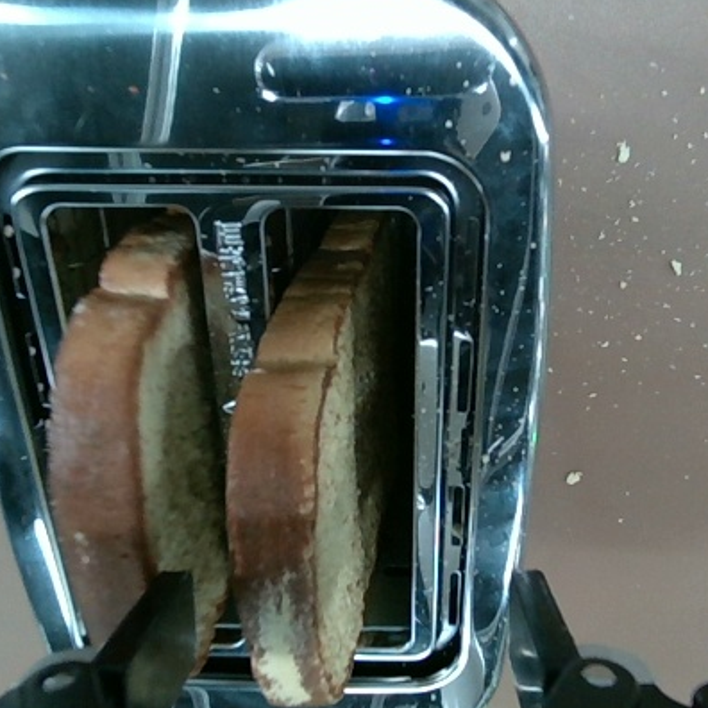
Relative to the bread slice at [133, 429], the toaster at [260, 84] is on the right in the image.
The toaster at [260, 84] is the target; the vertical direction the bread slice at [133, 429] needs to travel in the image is up.
